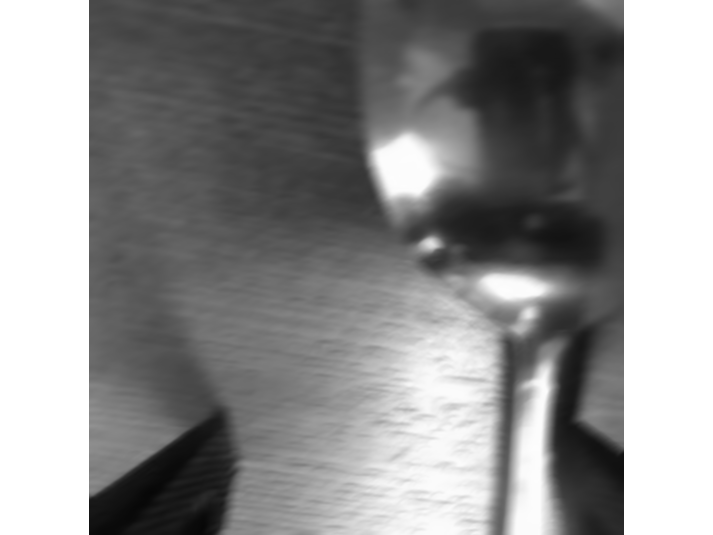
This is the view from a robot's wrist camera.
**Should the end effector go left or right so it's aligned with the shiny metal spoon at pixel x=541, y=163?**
For the shiny metal spoon at pixel x=541, y=163, it's right.

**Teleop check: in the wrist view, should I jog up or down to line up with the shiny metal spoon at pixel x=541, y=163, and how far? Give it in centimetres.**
Jog 5.7 cm up.

